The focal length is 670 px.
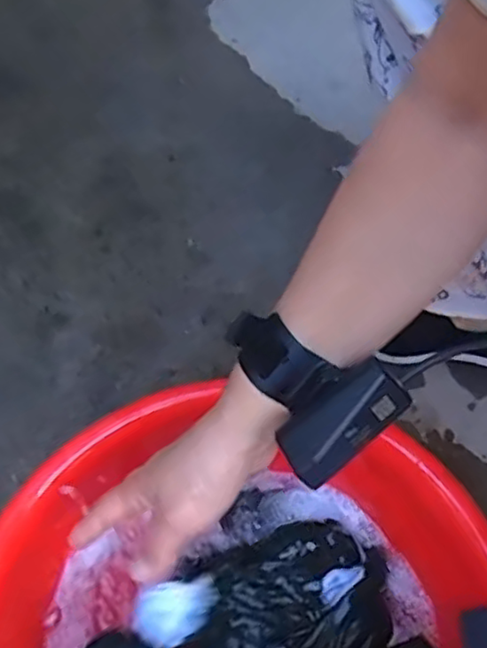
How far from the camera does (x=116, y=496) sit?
16.66 inches

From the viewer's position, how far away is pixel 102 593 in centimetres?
53.3

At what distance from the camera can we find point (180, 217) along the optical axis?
29.40 inches

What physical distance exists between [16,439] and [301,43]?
2.012 ft

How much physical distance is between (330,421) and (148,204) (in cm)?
47.5

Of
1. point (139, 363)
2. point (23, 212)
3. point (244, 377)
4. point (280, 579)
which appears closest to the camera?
point (244, 377)

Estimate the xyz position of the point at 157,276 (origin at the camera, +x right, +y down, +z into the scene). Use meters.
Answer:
(-0.091, -0.053, 0.712)

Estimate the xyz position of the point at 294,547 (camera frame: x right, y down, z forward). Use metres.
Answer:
(0.041, 0.173, 0.540)

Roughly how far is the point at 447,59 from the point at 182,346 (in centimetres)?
42.4

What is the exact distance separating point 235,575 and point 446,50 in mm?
399

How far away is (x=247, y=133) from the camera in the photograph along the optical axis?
0.81 metres

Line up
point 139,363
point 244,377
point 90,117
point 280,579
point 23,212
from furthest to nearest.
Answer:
1. point 90,117
2. point 23,212
3. point 139,363
4. point 280,579
5. point 244,377

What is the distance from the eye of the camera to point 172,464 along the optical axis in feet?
1.28

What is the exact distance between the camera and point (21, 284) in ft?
2.32

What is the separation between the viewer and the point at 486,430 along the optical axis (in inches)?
24.86

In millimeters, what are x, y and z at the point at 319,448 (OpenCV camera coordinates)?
(39, 62, 342)

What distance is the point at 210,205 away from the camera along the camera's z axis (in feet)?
2.48

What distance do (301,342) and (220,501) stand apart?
0.330ft

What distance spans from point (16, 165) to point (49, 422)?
1.041 feet

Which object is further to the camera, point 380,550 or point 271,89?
point 271,89

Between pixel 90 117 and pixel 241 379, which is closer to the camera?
pixel 241 379

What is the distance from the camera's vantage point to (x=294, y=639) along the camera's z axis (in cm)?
51.6

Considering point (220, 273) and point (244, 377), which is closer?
point (244, 377)
